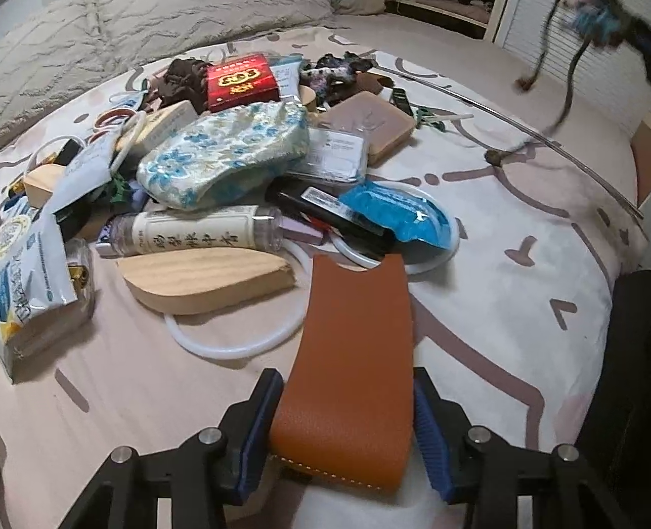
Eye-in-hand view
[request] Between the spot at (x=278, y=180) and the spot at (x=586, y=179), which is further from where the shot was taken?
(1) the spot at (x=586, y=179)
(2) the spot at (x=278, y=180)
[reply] (1)
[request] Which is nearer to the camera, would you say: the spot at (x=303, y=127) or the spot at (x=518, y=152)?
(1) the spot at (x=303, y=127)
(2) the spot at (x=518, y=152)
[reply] (1)
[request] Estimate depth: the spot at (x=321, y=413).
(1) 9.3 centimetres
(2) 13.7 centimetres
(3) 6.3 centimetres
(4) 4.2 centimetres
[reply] (1)
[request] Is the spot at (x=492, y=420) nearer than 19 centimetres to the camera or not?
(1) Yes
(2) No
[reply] (1)
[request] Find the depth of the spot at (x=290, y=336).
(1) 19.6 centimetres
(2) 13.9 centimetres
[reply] (2)
